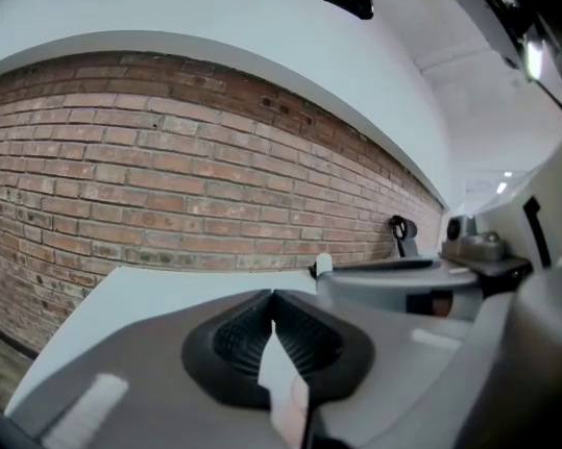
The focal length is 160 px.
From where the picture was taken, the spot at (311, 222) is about 0.620 m away.
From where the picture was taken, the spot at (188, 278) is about 0.402 m away.
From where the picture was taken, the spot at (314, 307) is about 0.082 m away.
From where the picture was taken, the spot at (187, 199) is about 0.398 m away.
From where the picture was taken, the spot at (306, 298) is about 0.093 m away.
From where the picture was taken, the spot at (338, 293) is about 0.097 m away.
